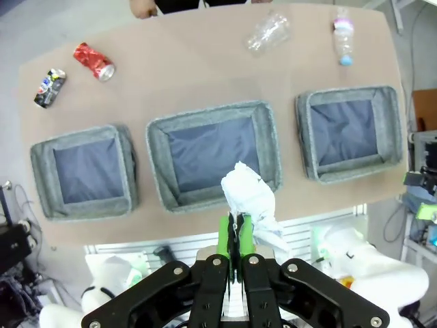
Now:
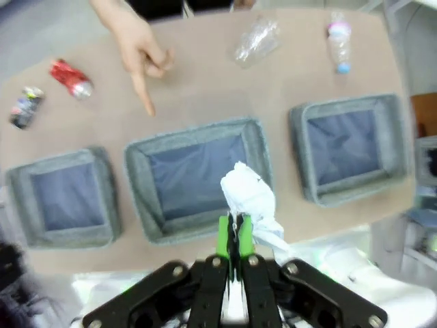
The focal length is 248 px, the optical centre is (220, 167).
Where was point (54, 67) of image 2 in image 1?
[77, 50]
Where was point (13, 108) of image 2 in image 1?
[37, 88]
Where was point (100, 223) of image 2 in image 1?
[119, 195]
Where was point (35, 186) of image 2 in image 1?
[56, 161]
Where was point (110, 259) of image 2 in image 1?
[127, 229]
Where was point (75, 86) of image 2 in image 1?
[98, 68]
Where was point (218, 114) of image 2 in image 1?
[232, 97]
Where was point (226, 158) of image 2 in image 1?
[237, 137]
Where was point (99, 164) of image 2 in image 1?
[121, 139]
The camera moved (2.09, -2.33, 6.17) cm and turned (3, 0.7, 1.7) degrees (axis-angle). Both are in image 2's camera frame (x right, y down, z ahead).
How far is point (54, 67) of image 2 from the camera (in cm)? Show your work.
In image 1: (77, 50)
Lens distortion: too large to triangulate
Depth by eye ≈ 47.2 cm
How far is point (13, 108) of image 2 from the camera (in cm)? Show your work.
In image 1: (37, 88)
Lens distortion: too large to triangulate
Depth by eye ≈ 51.8 cm
